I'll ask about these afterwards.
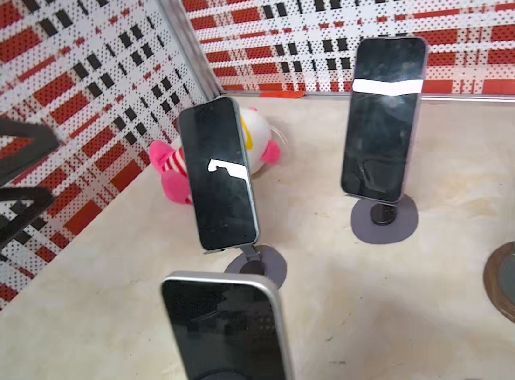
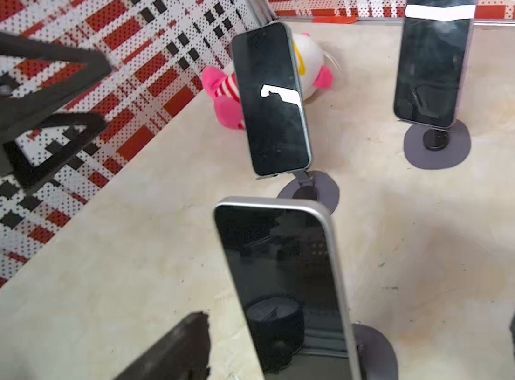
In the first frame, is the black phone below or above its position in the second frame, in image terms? below
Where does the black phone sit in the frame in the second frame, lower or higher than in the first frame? higher
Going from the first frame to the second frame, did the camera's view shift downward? yes
